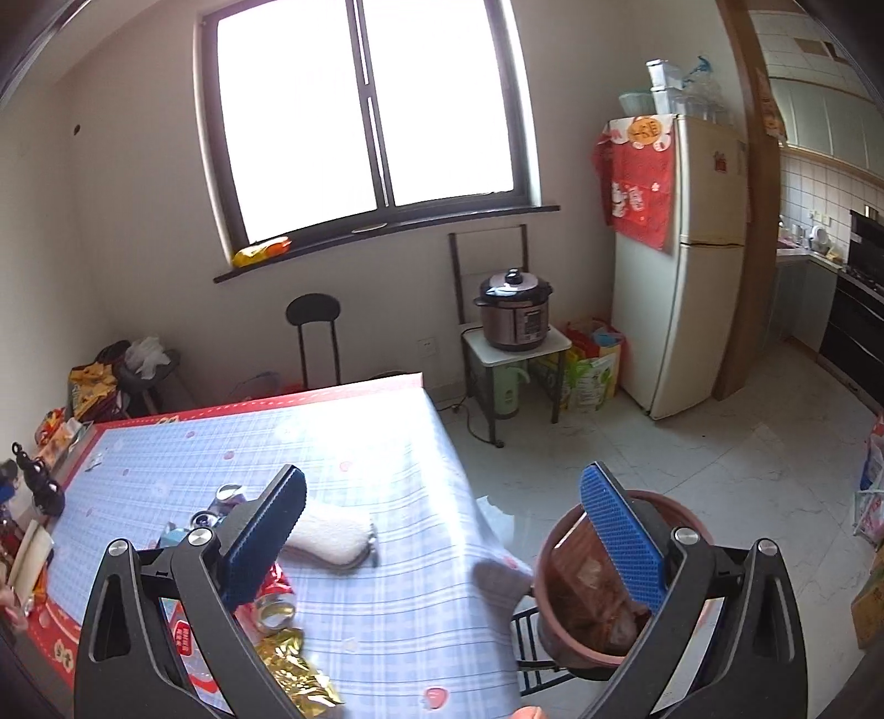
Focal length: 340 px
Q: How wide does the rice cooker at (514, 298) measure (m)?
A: Maybe 0.280 meters.
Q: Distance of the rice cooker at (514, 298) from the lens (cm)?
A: Roughly 118.6 centimeters from the viewpoint.
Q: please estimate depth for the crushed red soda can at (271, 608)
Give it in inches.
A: About 10.8 inches from the camera.
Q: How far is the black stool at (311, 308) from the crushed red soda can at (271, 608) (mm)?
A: That's roughly 1130 millimeters.
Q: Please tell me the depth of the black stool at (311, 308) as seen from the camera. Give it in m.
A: Maybe 1.240 meters.
